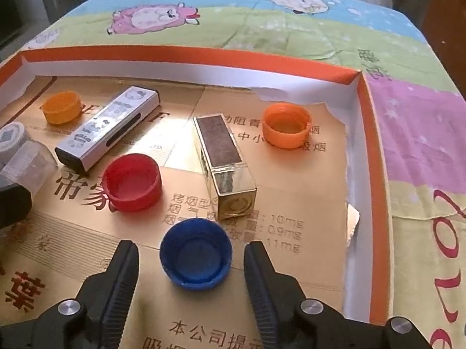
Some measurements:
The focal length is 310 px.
### The red cap at (131, 177) — how wide is it in reality? Round it.
0.03 m

### Give the 3D distance separating the red cap at (131, 177) and the blue cap at (194, 253). Round it.
0.06 m

### Of the two, the blue cap at (194, 253) and the red cap at (131, 177), which one is farther back?
The red cap

